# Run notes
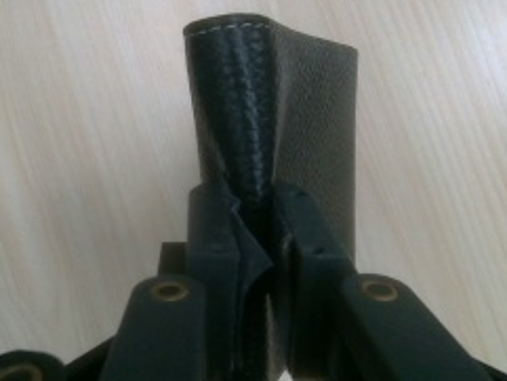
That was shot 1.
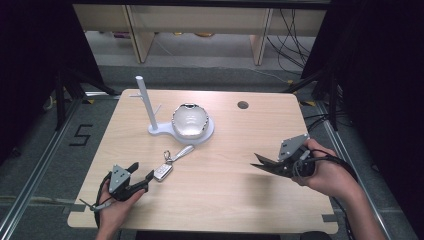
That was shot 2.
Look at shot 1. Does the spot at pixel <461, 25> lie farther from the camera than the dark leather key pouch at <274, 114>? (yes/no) yes
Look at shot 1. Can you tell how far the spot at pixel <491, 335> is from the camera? about 0.289 metres
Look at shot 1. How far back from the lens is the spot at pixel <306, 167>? about 0.146 metres
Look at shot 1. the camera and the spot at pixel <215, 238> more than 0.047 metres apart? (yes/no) yes
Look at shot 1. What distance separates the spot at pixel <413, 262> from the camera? about 0.280 metres
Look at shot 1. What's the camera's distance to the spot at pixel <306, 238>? about 0.083 metres
